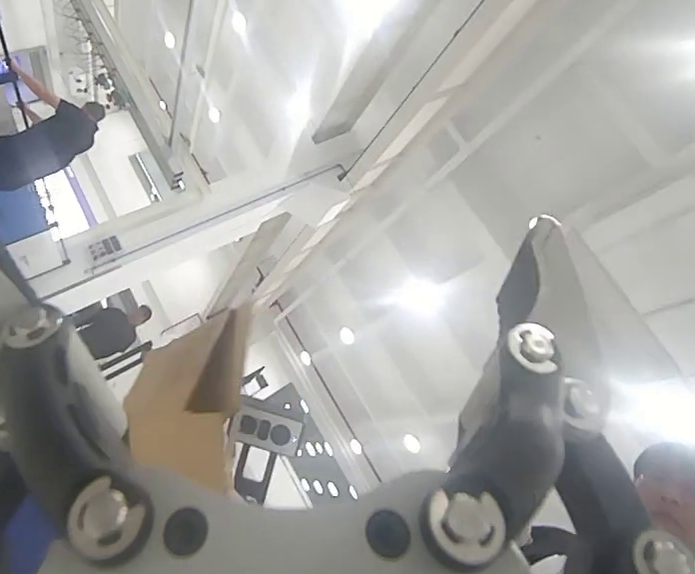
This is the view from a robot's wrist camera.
(1) Please identify which of pixel (521, 508) and pixel (183, 233) is nearest the camera.
Solution: Pixel (521, 508)
(2) Estimate the real-world distance between pixel (585, 407) and pixel (183, 233).
Solution: Roughly 6.38 m
(3) Who is nearer to the camera, pixel (629, 7) or pixel (569, 199)?
Solution: Pixel (629, 7)
(4) Looking at this photo, would you say pixel (544, 468) is nearer to the camera than pixel (52, 164)?
Solution: Yes
(5) Looking at this photo, what's the depth of pixel (585, 407)?
Solution: Roughly 0.09 m
(6) Tell me the distance between pixel (521, 508) and pixel (52, 164).
Solution: Roughly 4.02 m
(7) distance from pixel (569, 199) to pixel (544, 468)?
Solution: Roughly 4.67 m
